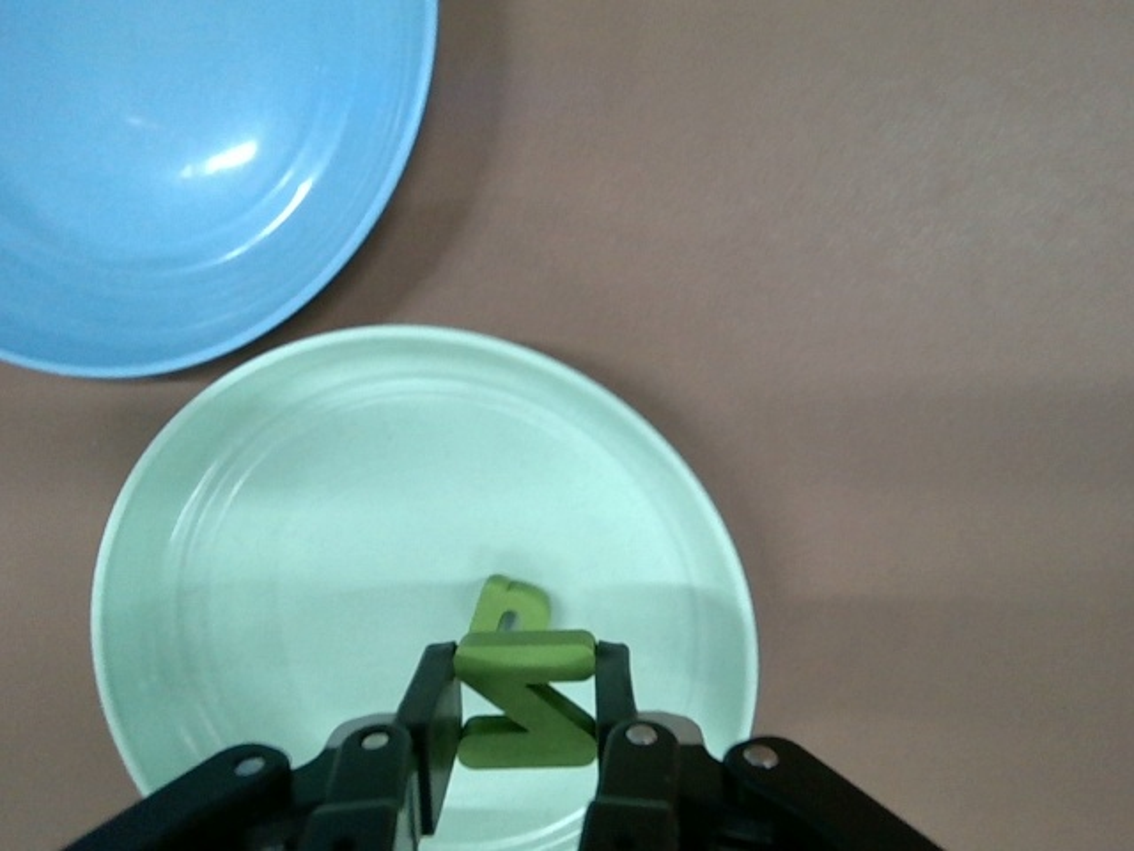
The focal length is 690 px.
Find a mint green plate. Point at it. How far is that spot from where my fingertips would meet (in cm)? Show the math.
Where the fingertips would meet: pixel (525, 678), depth ≈ 16.4 cm
Mint green plate: pixel (312, 527), depth ≈ 22.1 cm
Ahead = object depth − fingertip depth = 22.1 − 16.4 = 5.7 cm
Right of the fingertips ≈ -7.3 cm
Down from the fingertips ≈ -2.8 cm
Distance = √(ahead² + right² + down²) = √(5.7² + (-7.3)² + (-2.8)²) = 9.7 cm
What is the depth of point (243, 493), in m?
0.216
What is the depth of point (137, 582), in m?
0.210
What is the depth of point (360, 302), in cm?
21.4
